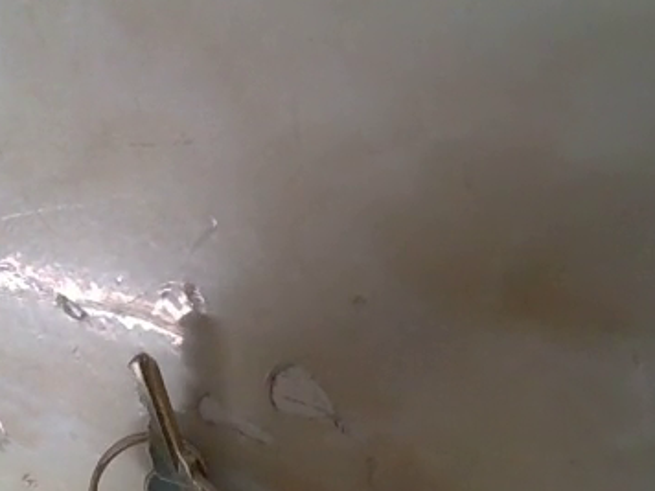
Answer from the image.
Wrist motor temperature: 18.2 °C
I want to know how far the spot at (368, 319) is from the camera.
83 mm

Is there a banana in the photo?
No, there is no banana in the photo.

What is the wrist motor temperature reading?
The wrist motor temperature is 18.2 °C.

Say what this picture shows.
It shows a close view of a shiny grey-brown surface with a metal key on a ring near the bottom edge.

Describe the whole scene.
A smooth, mottled grey-brown surface fills the view, with a bright patch of reflected light on the left and a few pale, petal-like marks lower down. A key on a metal ring sits at the bottom left, partly cut off by the edge of the photo. The right side is darker and mostly empty.

